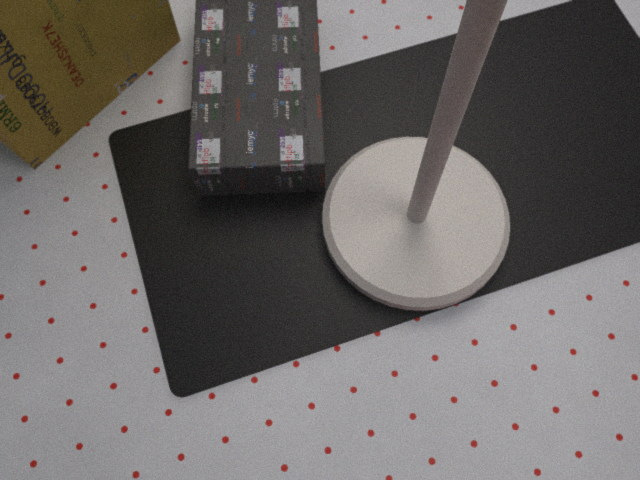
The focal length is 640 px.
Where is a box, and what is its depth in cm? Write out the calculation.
Position in the image: (256, 98)
Opposite edges: (191, 98), (321, 98)
Size in the image = 321 - 191 = 130 px
Physical size ≈ 9.3 cm
Distance = focal length × physical size / size in the image = 640 × 9.3 / 130 = 45.8 cm
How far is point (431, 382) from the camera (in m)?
0.419
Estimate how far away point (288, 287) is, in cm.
44.3
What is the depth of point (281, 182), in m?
0.456
